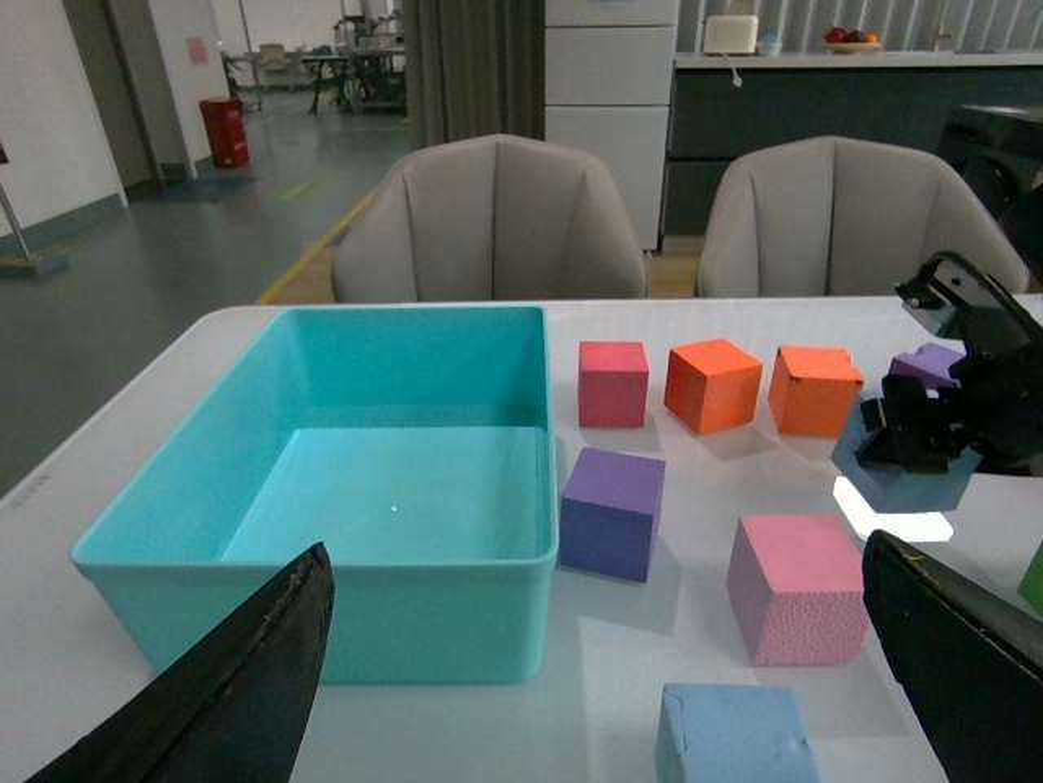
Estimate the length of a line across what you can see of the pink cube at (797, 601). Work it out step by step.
Actual span ≈ 8.1 cm
Opposite edges: (795, 516), (799, 665)
Span in the image = sqrt((799 - 795)^2 + (665 - 516)^2) = 149 px
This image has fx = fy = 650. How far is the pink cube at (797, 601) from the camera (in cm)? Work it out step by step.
Distance = focal length * actual span / span in the image = 650 * 8.1 / 149 = 35.3 cm
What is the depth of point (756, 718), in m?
0.27
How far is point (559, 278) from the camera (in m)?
1.01
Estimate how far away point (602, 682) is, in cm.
35.8
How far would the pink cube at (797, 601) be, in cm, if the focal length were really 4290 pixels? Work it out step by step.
Distance = focal length * actual span / span in the image = 4290 * 8.1 / 149 = 233.2 cm
